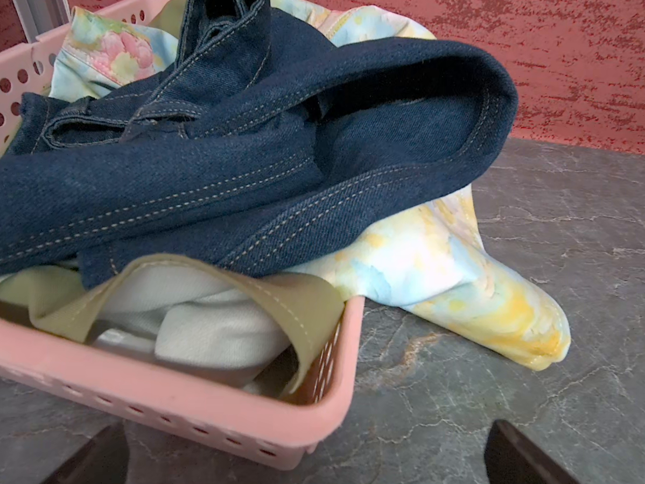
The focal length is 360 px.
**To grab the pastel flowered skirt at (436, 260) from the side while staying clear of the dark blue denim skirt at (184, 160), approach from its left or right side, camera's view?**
right

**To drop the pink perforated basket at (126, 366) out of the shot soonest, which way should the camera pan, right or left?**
right

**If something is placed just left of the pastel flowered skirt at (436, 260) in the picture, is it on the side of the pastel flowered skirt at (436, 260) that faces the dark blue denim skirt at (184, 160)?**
yes

